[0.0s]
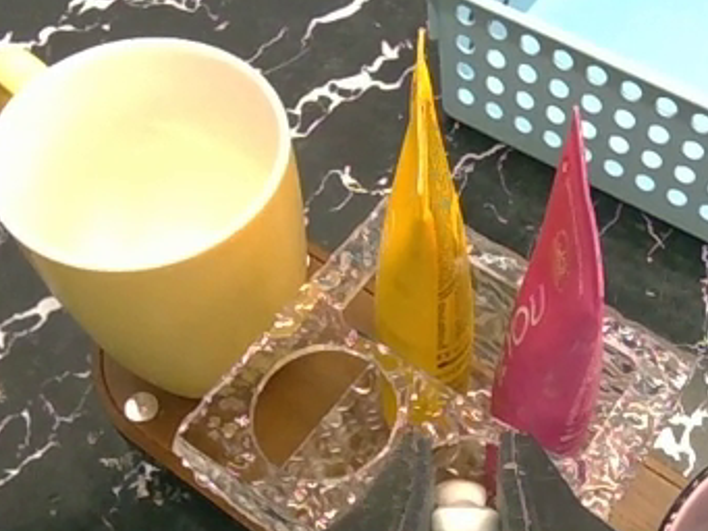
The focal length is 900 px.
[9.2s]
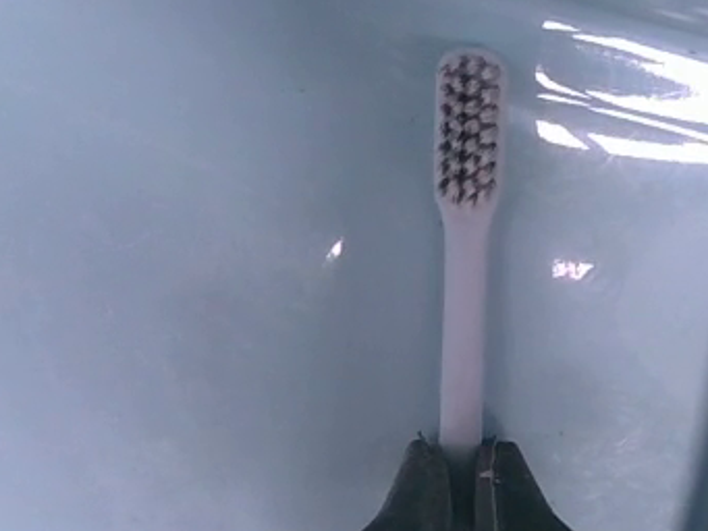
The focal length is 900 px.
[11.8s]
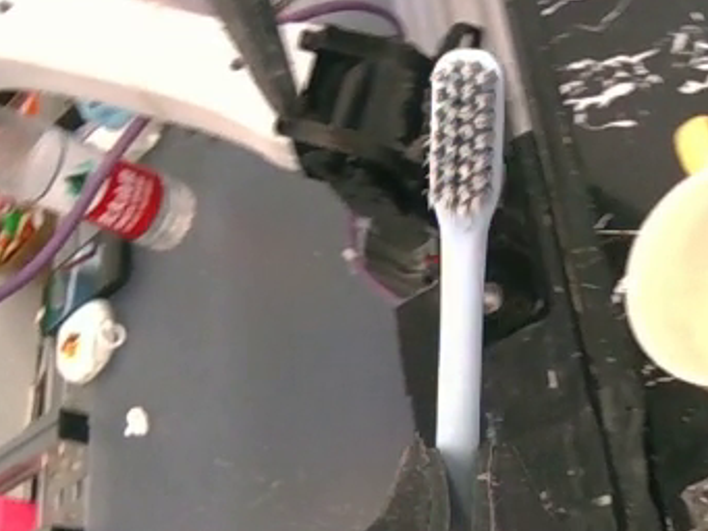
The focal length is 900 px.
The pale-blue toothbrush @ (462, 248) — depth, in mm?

129mm.

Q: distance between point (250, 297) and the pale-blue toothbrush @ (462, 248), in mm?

605mm.

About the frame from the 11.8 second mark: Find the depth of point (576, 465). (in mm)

459mm.

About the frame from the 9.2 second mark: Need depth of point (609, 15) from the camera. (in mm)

123mm.

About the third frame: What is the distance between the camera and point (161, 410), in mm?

765mm.

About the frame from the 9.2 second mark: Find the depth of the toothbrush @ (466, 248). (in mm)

132mm.

